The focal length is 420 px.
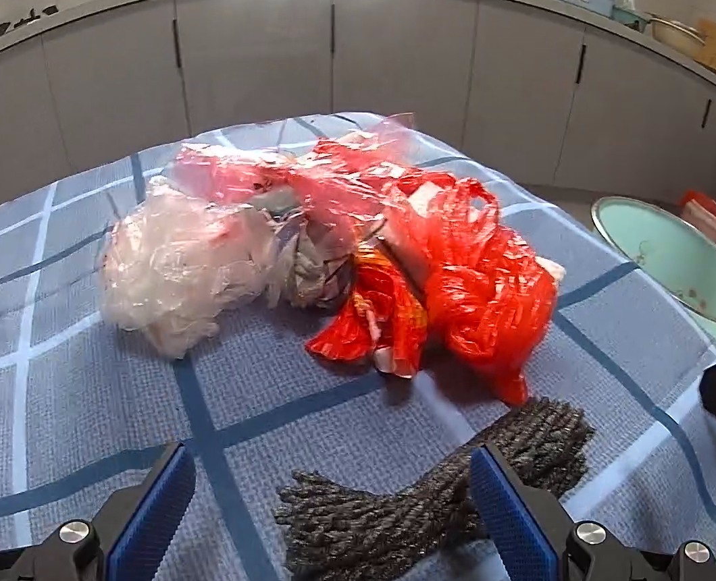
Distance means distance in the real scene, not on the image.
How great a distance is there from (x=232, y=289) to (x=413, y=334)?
0.090m

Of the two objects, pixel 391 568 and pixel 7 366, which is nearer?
pixel 391 568

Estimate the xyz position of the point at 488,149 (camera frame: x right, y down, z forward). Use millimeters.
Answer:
(441, -485, 1315)

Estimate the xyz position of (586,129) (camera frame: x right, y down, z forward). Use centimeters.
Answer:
(84.0, -61.4, 128.9)

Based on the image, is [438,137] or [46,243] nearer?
[46,243]

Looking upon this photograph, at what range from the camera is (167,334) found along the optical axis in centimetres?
19.0

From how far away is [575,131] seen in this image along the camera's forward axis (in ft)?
4.235

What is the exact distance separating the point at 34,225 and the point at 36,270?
0.097 meters

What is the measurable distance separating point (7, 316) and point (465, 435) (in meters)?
0.306

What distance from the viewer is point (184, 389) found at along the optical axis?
0.612 ft

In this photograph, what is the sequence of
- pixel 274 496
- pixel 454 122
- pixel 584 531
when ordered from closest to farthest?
pixel 584 531, pixel 274 496, pixel 454 122

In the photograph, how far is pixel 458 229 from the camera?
202 mm

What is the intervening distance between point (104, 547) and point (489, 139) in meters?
1.440

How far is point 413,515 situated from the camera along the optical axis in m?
0.119

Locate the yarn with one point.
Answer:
(418, 511)

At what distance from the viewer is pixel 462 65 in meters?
1.115

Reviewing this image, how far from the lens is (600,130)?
4.249ft

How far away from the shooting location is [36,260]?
26.9 cm
